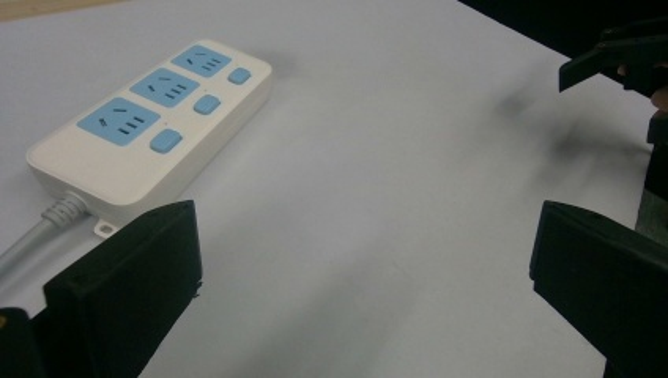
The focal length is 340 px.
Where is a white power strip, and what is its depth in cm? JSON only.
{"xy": [148, 125], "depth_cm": 21.1}
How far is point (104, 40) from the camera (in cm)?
29.8
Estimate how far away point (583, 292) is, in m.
0.072
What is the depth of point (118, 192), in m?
0.180
